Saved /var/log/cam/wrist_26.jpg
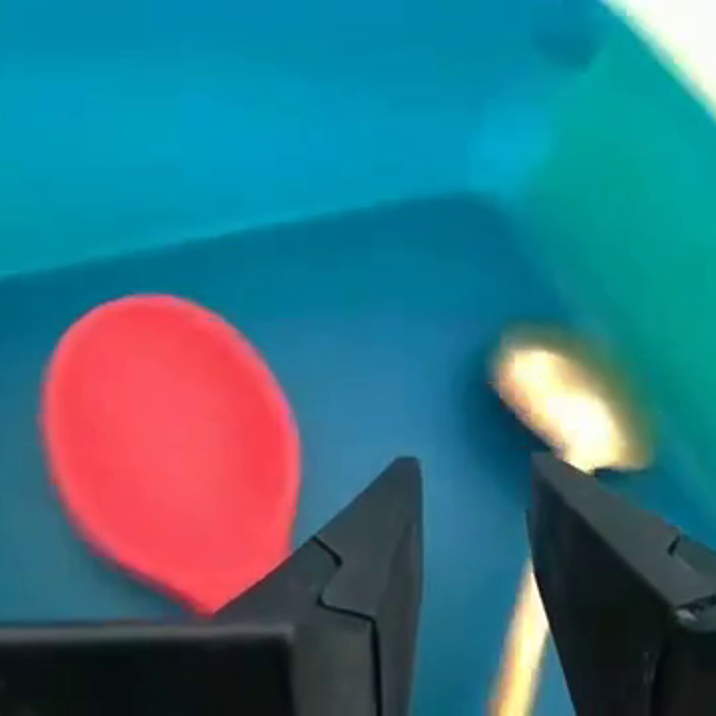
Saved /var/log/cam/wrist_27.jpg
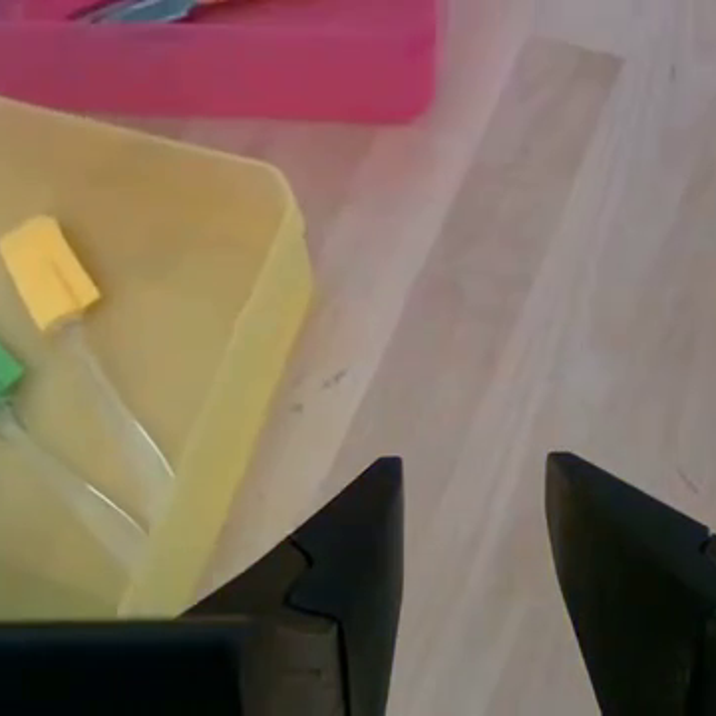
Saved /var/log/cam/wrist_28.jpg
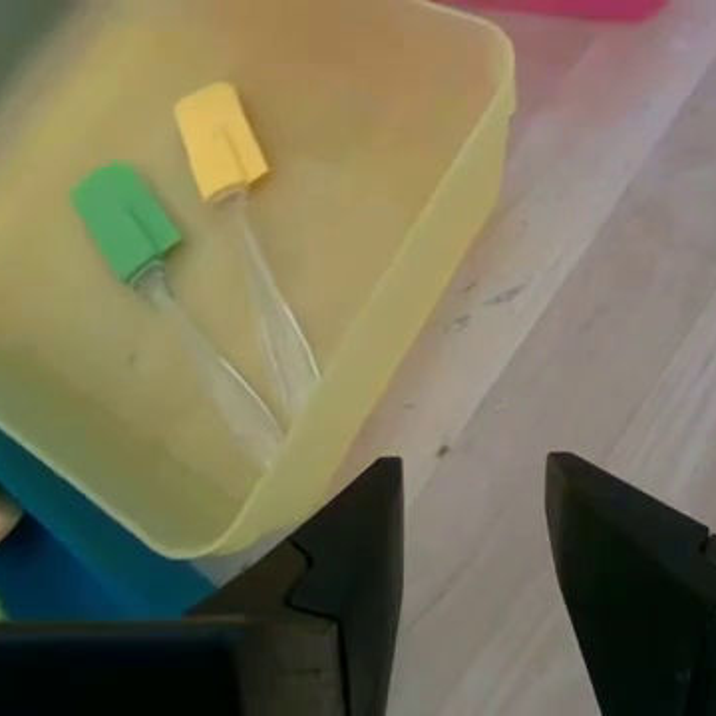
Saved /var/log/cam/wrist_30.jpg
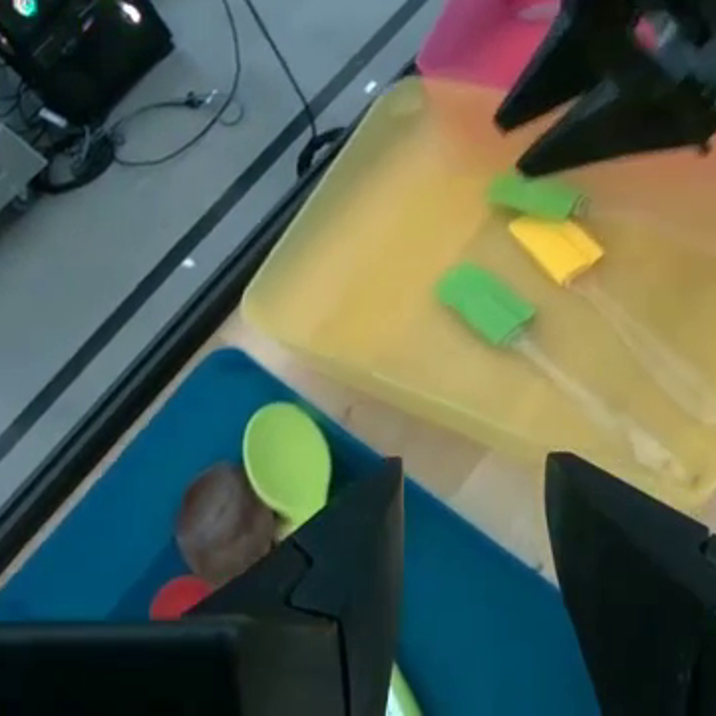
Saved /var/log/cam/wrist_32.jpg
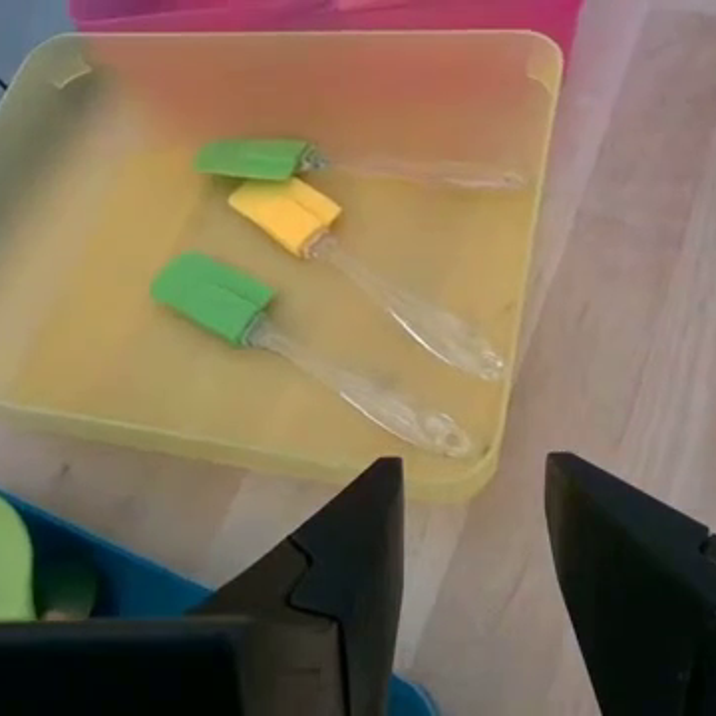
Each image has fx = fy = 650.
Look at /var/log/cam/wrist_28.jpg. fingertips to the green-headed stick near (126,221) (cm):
23.4
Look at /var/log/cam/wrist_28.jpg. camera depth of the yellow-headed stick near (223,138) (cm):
28.2
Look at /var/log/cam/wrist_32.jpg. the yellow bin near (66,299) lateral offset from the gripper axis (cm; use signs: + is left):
+18.8
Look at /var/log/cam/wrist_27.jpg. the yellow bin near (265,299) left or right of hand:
left
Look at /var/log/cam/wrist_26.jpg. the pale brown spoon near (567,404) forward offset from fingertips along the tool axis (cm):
4.9
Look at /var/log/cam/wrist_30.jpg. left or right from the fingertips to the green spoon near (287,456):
left
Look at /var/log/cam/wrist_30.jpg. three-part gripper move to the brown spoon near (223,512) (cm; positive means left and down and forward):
(+11.2, +14.0, +20.5)
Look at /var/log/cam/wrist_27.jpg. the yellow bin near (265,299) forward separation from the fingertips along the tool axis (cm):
14.4
